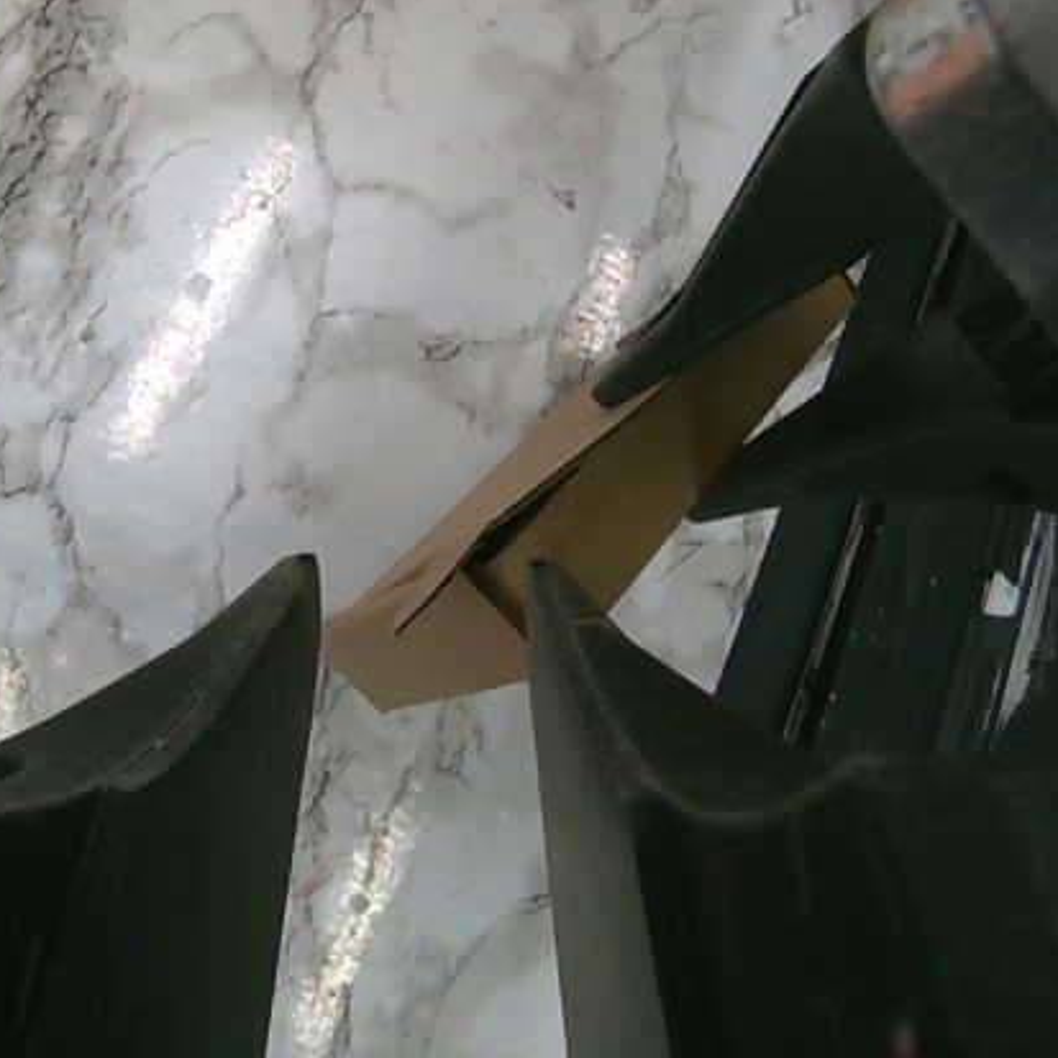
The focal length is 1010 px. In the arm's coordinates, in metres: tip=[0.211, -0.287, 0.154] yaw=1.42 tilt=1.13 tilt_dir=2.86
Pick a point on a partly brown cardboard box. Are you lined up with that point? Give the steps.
Partly brown cardboard box: at (595, 488)
Where the gripper would land, going straight down: (310, 636)
Offset right in the picture ≈ 0.038 m
Offset up in the picture ≈ 0.021 m
Picture right, in the arm's axes = (cos(yaw), sin(yaw)) = (cos(1.42), sin(1.42)) = (0.150, 0.989)
Picture up, in the arm's axes = (-sin(yaw), cos(yaw)) = (-0.989, 0.150)
Move = offset right * picture right + offset up * picture up = 0.038 * (0.150, 0.989) + 0.021 * (-0.989, 0.150) = (-0.015, 0.041) m
Target = tip + move = (0.211, -0.287) + (-0.015, 0.041) = (0.196, -0.246) m
Distance to move = sqrt((-0.015)^2 + 0.041^2) = 0.044 m
Lined up (within 0.02 m)? 0.044 >= 0.02, so no
